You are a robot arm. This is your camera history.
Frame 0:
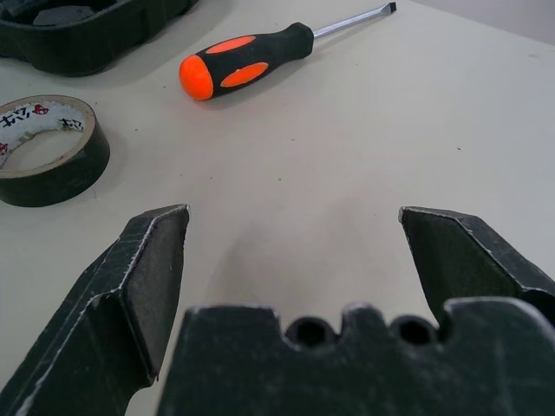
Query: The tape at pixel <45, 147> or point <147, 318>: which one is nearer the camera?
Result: Point <147, 318>.
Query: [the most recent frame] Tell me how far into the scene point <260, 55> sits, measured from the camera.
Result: 18.5 centimetres.
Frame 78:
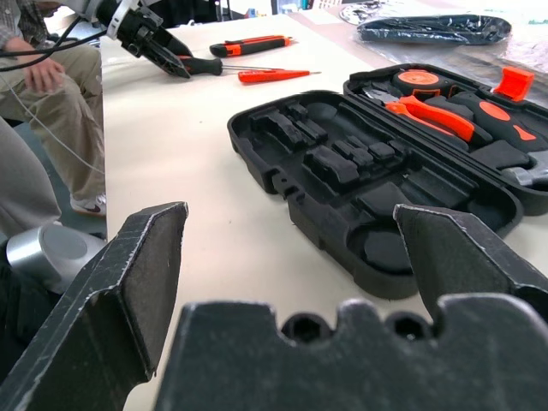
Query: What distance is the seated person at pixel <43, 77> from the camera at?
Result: 74.3 centimetres.
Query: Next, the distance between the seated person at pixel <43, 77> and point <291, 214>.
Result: 76.7 centimetres.
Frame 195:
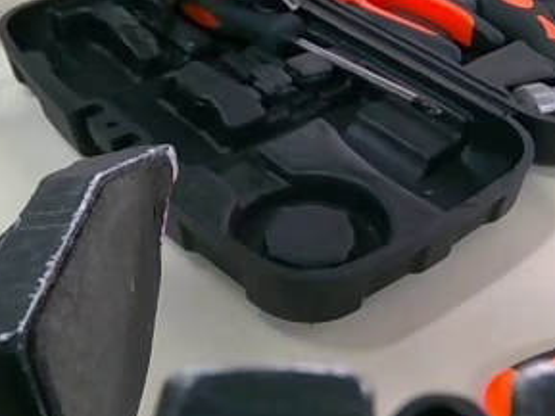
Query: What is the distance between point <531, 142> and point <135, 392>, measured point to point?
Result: 24.0 centimetres.
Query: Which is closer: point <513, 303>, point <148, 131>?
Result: Point <513, 303>.
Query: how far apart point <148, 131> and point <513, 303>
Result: 16.5 centimetres.
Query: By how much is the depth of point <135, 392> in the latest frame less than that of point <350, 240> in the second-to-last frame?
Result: 15.0 centimetres.
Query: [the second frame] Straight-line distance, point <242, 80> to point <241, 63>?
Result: 8.7 centimetres.
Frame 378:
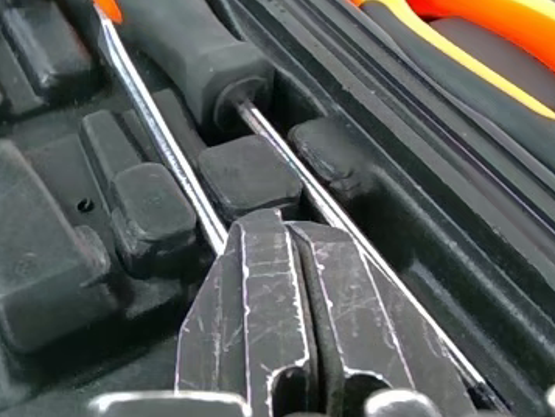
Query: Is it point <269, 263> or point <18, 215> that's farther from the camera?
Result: Point <18, 215>.
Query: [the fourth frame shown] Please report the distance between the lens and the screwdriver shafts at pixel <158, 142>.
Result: 13.5 centimetres.
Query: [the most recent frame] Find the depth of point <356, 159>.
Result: 13.2 centimetres.
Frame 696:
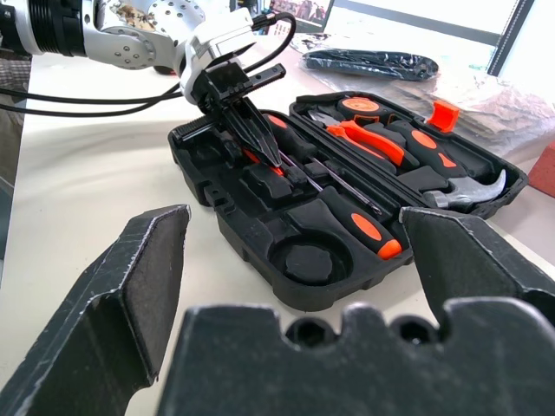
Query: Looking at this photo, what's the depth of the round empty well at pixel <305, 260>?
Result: 23.1 centimetres.
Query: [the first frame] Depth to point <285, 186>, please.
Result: 15.3 centimetres.
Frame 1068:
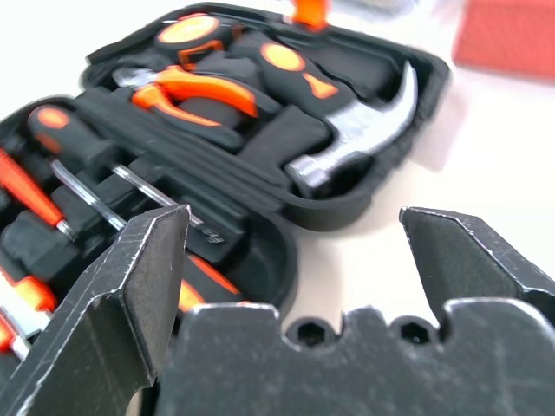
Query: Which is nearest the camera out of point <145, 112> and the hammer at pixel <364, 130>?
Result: The hammer at pixel <364, 130>.
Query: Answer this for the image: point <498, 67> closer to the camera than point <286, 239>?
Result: No.
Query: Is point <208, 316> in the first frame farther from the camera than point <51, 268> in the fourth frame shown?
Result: No.
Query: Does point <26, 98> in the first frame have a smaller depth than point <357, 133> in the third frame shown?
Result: Yes.
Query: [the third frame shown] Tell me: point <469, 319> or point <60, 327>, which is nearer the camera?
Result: Point <60, 327>.
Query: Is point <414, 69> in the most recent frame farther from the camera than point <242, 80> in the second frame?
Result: No.
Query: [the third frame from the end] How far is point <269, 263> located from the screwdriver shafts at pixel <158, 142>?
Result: 6.4 centimetres.
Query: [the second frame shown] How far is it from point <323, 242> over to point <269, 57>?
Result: 42.1 centimetres.
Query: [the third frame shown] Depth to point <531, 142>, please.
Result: 29.1 centimetres.
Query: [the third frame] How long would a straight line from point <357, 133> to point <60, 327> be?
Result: 25.8 centimetres.
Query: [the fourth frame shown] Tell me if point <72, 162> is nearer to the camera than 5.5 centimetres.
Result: No.
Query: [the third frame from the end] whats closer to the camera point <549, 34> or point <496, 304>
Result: Point <496, 304>.
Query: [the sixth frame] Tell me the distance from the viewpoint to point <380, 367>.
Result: 4.2 centimetres.
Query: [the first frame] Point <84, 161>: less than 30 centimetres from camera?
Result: Yes.
